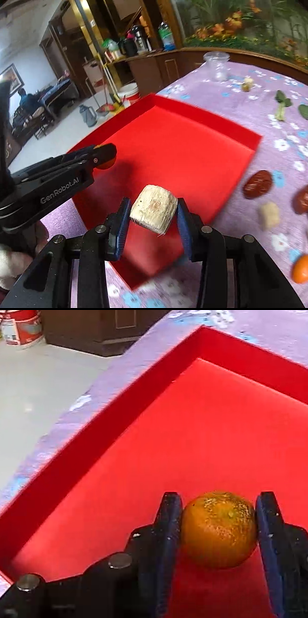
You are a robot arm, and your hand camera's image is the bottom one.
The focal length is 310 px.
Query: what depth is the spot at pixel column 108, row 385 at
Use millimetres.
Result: It's 262 mm away.
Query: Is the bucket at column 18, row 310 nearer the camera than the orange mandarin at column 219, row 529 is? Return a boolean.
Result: False
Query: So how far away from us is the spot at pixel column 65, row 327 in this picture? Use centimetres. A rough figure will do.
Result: Somewhere near 152 cm.
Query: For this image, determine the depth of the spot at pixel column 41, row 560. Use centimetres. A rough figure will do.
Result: Approximately 15 cm.
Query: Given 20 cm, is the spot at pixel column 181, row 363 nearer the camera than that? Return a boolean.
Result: False
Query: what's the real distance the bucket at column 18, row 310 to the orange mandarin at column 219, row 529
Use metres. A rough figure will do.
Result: I get 1.78 m.
